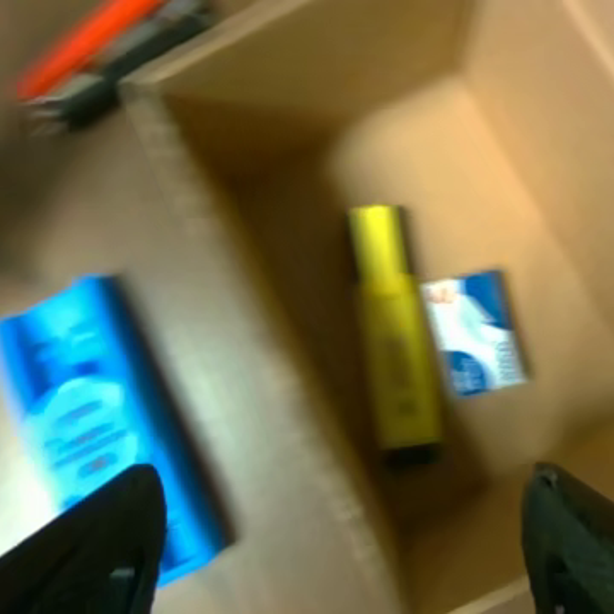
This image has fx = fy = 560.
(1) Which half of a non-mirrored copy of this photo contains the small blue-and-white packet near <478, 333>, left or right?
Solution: right
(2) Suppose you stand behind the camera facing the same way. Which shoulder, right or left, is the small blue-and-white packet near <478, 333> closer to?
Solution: right
